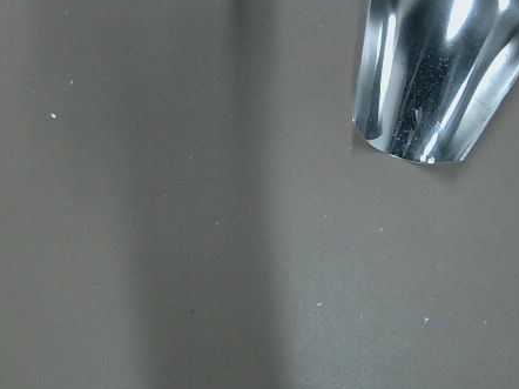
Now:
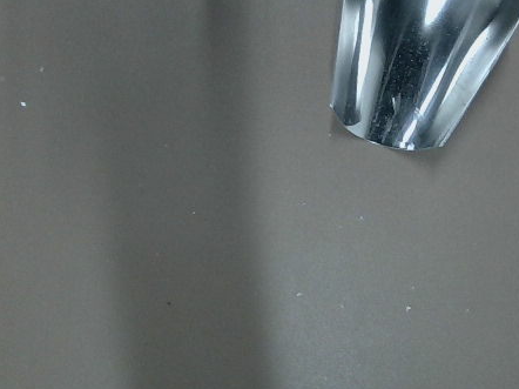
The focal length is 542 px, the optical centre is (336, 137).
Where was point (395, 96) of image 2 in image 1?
[415, 111]
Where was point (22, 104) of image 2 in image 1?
[52, 115]
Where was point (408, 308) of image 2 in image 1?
[426, 319]
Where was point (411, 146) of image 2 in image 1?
[432, 159]
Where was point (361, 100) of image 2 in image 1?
[382, 114]
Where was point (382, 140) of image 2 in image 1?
[402, 153]
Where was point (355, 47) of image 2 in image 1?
[377, 62]
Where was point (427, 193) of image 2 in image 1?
[446, 205]
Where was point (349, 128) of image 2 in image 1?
[370, 142]
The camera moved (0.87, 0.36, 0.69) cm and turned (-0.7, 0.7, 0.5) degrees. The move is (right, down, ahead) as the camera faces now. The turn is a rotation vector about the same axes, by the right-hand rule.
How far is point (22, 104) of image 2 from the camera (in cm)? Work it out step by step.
Match in image 1: (52, 115)
Lens distortion: small
Without the rotation = (52, 115) rotated by (0.7, -0.7, -0.5) degrees = (43, 111)
Shift in x = 43 − 22 = 21 px
Pixels from centre = 43 − 336 = -293 px
Depth = (focal length × move right − pixels from centre × move ahead) ÷ shift = (542 × 0.87 − (-293) × 0.69) ÷ 21 = (471.54 − (-202.17)) ÷ 21 = 673.71 ÷ 21 = 32.1 cm
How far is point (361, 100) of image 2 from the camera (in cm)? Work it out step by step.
Match in image 1: (382, 114)
Lens distortion: small
Without the rotation = (382, 114) rotated by (0.7, -0.7, -0.5) degrees = (375, 107)
Shift in x = 375 − 361 = 14 px
Pixels from centre = 375 − 336 = 39 px
Depth = (focal length × move right − pixels from centre × move ahead) ÷ shift = (542 × 0.87 − 39 × 0.69) ÷ 14 = (471.54 − 26.91) ÷ 14 = 444.63 ÷ 14 = 31.8 cm
